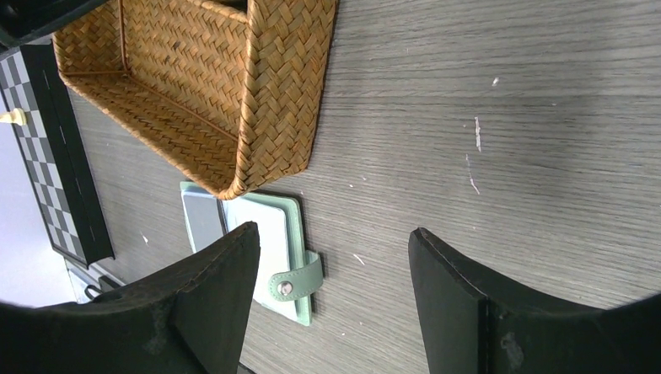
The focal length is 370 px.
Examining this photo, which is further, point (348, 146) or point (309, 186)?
point (309, 186)

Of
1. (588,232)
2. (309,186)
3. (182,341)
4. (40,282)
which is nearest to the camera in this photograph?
(182,341)

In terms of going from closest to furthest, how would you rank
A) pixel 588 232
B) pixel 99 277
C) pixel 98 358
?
pixel 98 358, pixel 588 232, pixel 99 277

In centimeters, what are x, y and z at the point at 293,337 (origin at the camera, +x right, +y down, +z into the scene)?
(-3.2, 13.2, 31.8)

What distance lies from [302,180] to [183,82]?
142mm

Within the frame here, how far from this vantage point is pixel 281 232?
10.67 inches

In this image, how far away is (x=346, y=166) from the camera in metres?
0.231

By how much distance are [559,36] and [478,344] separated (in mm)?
133

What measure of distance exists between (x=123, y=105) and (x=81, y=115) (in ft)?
0.792

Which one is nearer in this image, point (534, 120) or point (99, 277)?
point (534, 120)

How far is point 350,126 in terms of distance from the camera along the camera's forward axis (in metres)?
0.221

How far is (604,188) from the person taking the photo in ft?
0.483

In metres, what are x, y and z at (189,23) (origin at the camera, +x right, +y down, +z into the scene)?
(-0.109, -0.127, 0.285)

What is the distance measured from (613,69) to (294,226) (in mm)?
201

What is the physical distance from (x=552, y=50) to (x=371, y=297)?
0.177m

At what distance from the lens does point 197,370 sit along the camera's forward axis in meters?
0.086

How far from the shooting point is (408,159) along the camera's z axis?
202 millimetres

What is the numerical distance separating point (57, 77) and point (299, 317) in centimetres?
46.0

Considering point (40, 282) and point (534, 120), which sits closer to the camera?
point (534, 120)

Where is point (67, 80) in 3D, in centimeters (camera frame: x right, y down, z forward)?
(-23.4, -9.5, 32.9)

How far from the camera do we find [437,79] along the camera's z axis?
180 mm

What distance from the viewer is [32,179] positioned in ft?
1.937

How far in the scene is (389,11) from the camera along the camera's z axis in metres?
0.187
